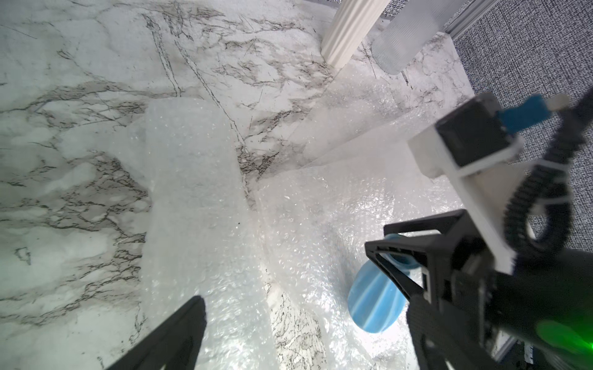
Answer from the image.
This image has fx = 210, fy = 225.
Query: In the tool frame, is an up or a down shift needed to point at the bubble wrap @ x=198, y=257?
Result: down
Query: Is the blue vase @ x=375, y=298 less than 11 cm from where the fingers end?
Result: no
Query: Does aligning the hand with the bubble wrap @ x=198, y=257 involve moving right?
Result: no
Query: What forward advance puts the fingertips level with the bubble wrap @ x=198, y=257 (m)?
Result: 0.057 m
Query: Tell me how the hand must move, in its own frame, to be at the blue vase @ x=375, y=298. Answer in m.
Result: right 0.075 m / down 0.104 m / forward 0.081 m
